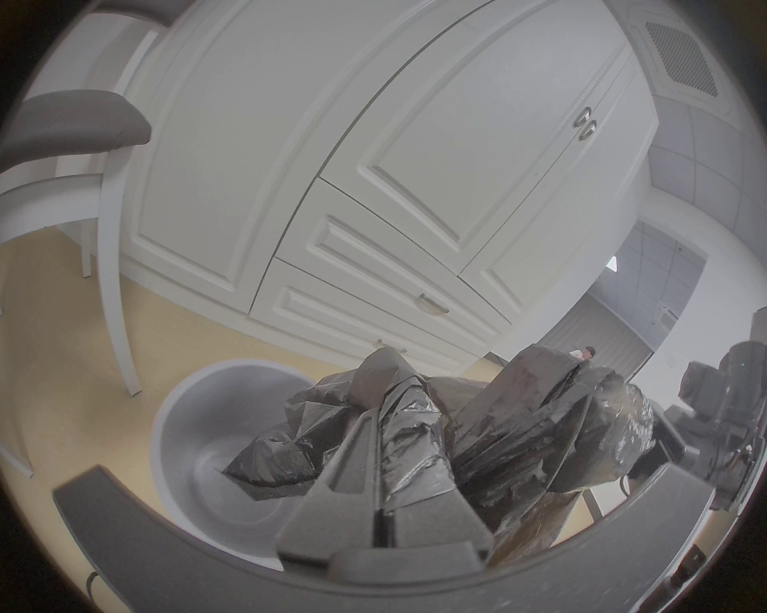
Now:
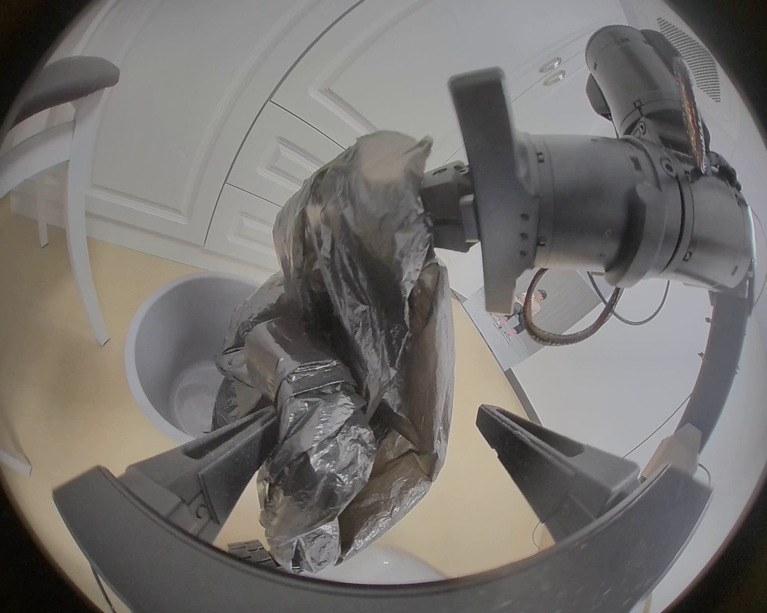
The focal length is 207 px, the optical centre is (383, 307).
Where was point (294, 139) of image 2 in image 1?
[343, 217]
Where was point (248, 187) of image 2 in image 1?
[297, 262]
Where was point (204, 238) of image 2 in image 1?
[250, 307]
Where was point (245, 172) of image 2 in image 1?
[293, 247]
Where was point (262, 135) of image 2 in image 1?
[311, 212]
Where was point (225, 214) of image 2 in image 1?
[272, 287]
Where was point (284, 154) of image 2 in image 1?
[333, 232]
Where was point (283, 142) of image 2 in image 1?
[332, 220]
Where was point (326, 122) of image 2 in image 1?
[376, 200]
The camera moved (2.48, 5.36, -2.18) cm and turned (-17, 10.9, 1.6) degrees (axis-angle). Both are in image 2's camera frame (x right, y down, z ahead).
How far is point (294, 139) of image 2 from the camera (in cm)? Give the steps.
In image 1: (343, 217)
Lens distortion: too large to triangulate
Depth ≈ 31.4 cm
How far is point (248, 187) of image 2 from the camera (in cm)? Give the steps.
In image 1: (297, 262)
Lens distortion: too large to triangulate
Depth ≈ 35.2 cm
